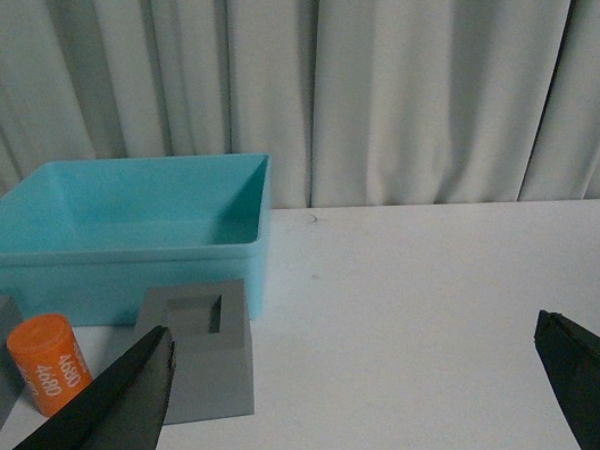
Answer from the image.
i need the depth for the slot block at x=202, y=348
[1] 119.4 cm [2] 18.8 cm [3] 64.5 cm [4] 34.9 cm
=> 4
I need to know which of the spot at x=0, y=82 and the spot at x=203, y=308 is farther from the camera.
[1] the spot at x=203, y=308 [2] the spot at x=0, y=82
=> 2
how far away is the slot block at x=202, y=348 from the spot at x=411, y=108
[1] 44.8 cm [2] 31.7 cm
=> 1
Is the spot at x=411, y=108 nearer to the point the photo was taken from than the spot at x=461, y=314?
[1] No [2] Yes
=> 1
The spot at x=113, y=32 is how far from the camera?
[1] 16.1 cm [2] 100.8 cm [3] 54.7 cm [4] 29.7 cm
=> 3
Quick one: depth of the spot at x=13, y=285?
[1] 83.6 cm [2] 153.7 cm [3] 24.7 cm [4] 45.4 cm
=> 4
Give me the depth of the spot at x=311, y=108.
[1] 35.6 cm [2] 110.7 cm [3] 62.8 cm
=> 3
